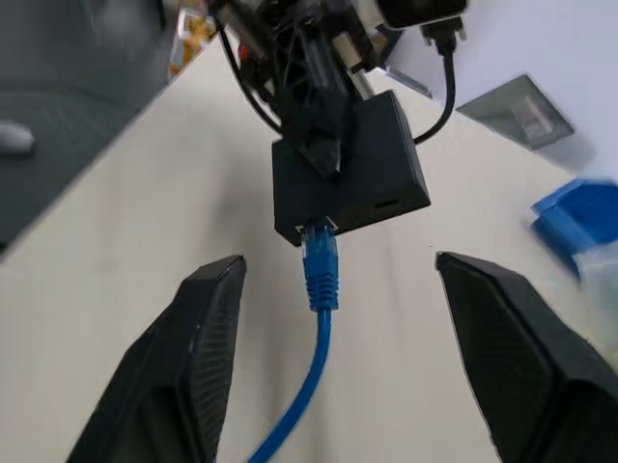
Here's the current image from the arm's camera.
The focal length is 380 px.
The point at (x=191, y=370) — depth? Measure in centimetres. 6.2
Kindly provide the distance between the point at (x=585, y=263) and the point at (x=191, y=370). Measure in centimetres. 49.4
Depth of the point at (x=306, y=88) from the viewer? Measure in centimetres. 17.0
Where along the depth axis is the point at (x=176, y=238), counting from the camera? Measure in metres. 0.251
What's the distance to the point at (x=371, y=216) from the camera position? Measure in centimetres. 16.5
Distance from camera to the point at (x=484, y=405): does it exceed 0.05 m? Yep
